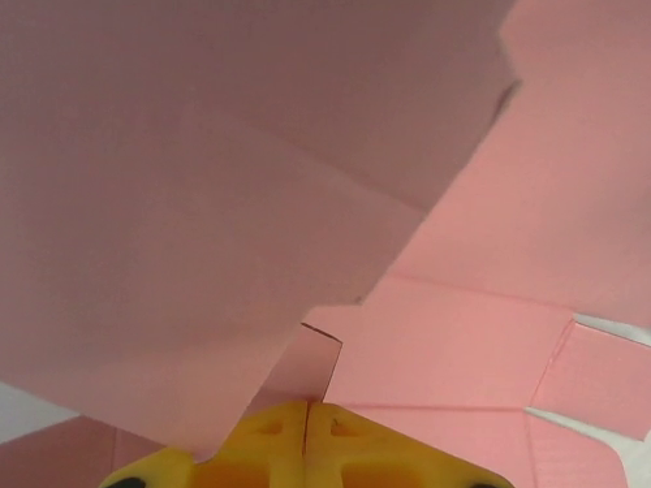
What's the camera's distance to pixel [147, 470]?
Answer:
2.6 inches
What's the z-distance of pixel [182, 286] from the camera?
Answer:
2.4 inches
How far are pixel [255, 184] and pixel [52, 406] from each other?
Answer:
5.6 inches
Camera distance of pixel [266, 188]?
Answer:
2.3 inches
